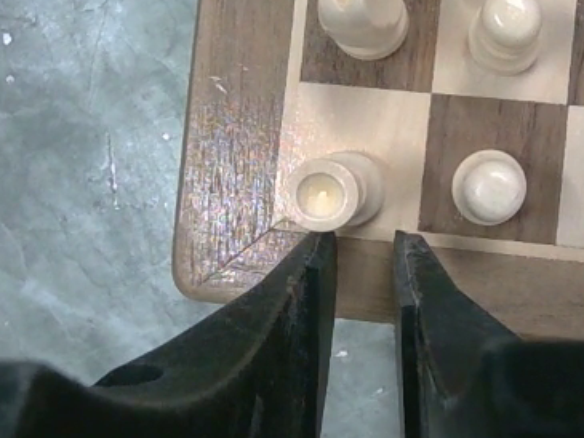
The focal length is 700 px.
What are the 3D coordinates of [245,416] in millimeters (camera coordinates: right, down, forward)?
(-4, 18, 68)

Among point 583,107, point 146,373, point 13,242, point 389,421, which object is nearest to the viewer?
point 146,373

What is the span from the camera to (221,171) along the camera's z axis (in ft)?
0.530

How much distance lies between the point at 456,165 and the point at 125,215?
0.303ft

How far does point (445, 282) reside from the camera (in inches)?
4.25

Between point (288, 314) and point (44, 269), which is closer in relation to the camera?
point (288, 314)

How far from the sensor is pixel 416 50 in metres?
0.149

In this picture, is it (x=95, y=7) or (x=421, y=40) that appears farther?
(x=95, y=7)

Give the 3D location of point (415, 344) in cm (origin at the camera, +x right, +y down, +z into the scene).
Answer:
(1.6, 1.6, 8.7)

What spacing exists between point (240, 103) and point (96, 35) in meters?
0.057

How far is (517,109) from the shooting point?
145 mm

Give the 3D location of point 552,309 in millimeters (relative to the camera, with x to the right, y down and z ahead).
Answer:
(57, 20, 146)

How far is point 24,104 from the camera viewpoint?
0.198 m

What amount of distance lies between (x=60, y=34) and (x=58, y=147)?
3.1 centimetres

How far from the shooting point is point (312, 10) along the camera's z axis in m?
0.154

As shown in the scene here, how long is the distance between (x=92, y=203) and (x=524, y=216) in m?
0.115

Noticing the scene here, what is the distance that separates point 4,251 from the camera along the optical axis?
0.665 feet

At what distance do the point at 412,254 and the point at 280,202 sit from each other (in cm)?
4.5

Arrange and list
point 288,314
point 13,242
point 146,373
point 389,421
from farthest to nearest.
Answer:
1. point 13,242
2. point 389,421
3. point 288,314
4. point 146,373

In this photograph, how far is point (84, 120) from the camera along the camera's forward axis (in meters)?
0.195

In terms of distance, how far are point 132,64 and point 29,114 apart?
32 millimetres

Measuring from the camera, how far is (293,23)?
0.509ft

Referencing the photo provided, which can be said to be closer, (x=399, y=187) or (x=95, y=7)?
(x=399, y=187)
